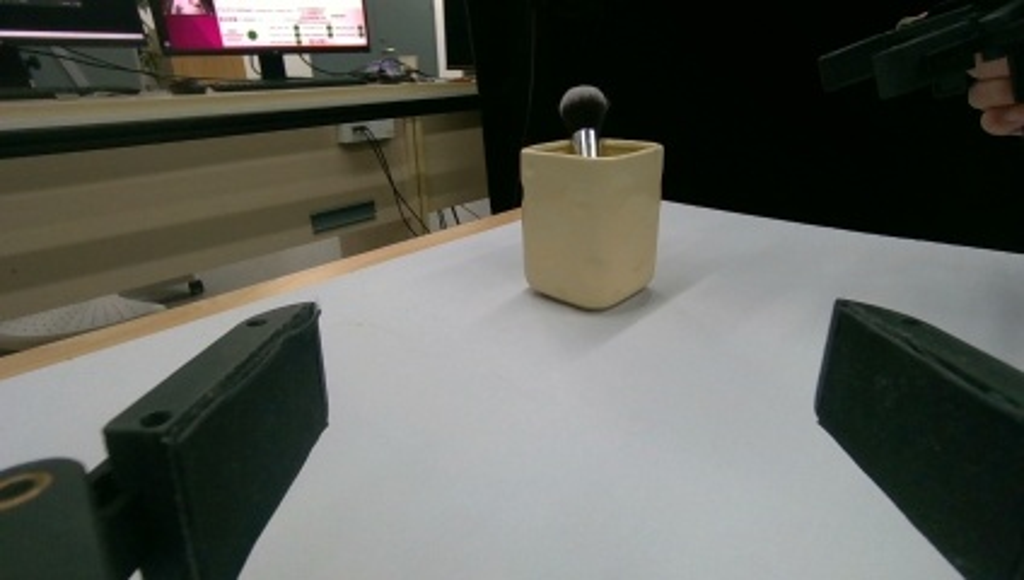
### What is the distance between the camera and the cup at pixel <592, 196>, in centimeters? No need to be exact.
34 centimeters.

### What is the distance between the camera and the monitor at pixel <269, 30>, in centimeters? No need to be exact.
158 centimeters.

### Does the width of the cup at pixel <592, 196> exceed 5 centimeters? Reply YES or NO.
YES.

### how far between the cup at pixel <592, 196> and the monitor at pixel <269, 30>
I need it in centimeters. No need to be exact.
164 centimeters.

